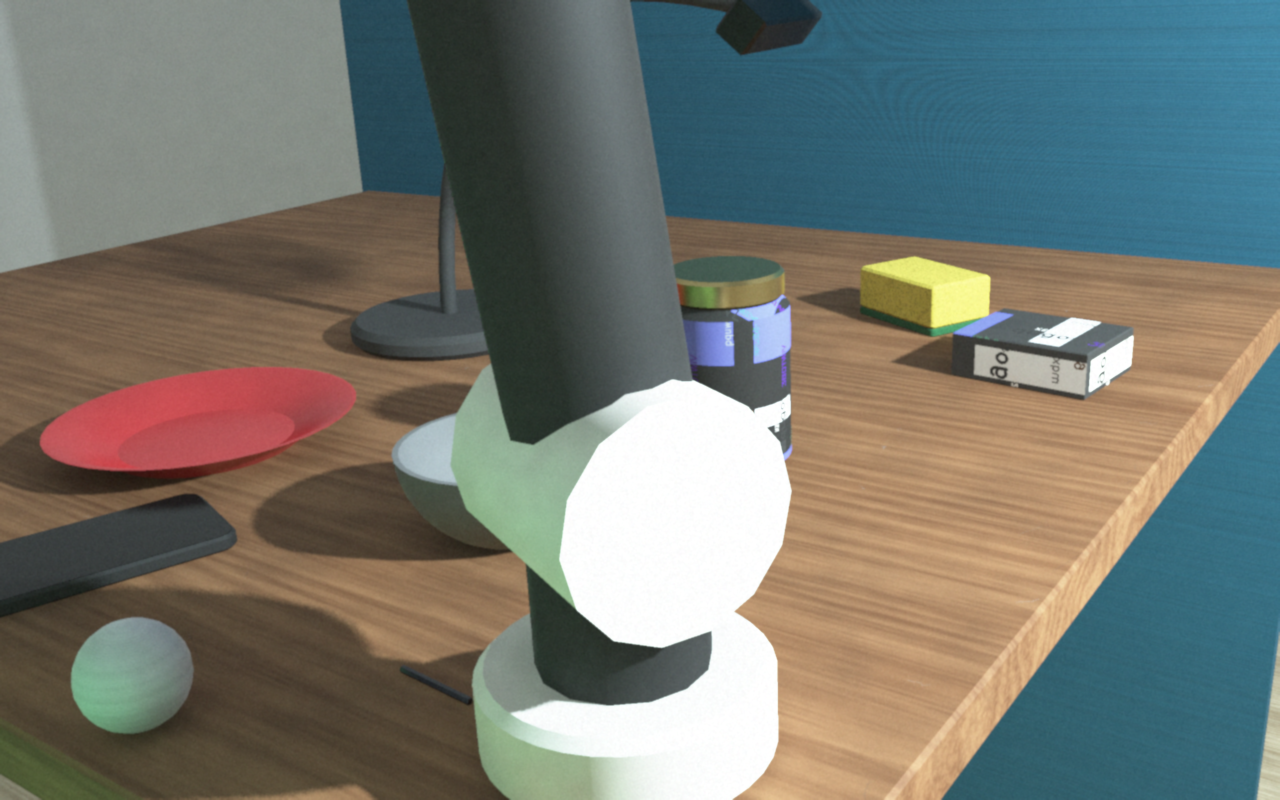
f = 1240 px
Q: Check if the box at (1042, 352) is closer to camera than the ball at (132, 675). Answer yes or no.
A: no
Q: I'd like the distance from the camera to point (150, 680). Roughly is fine. Reply in plain English.
A: Looking through the camera, point (150, 680) is about 454 millimeters away.
Q: Along the viewing direction, how far away is the plate at (198, 421)? Roughly is fine. Reply in plain English.
A: Seen from the camera, the plate at (198, 421) lies at a depth of 797 millimeters.
Q: Camera-to-point (804, 55) range? Roughly is fine. Reply in plain English.
A: In camera coordinates, point (804, 55) has a depth of 1240 millimeters.
Q: Of point (975, 74) and the sponge at (923, 295), is the latter farther from the camera? Answer yes or no.
A: no
Q: Which is closer: point (59, 383), point (706, 392)? Reply in plain English.
A: The nearer to the camera, of point (59, 383) and point (706, 392), is point (706, 392).
Q: How far back from the lens is point (581, 134)? Roughly is fine. Reply in plain English.
A: The depth of point (581, 134) is 345 millimeters.
